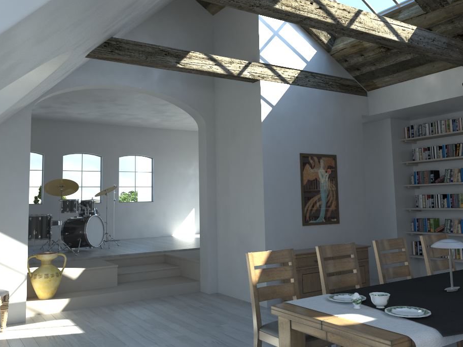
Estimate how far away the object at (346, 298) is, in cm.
299.1
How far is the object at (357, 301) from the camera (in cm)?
276.9
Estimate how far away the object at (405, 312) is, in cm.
259.2
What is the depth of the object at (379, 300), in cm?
276.8
